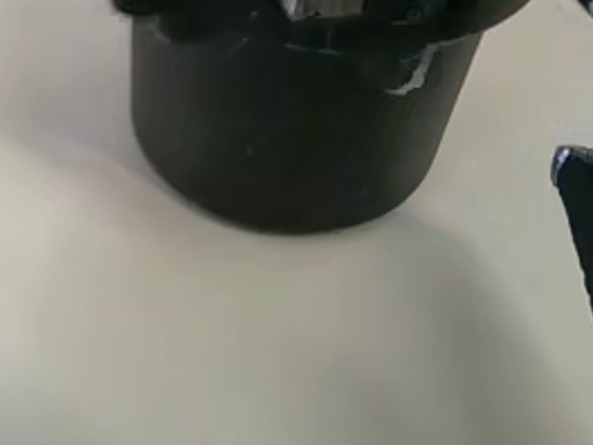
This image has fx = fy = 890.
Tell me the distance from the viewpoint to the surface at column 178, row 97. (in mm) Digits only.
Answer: 111
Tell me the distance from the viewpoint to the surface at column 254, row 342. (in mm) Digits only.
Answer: 113
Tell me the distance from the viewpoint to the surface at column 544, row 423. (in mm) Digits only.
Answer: 110
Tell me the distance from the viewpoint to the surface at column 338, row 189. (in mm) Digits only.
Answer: 117
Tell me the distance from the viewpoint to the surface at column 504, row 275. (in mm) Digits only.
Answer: 123
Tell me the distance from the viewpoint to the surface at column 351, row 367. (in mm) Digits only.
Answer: 112
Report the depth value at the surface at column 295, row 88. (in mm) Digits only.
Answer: 101
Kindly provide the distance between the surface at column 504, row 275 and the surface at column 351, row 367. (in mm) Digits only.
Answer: 26
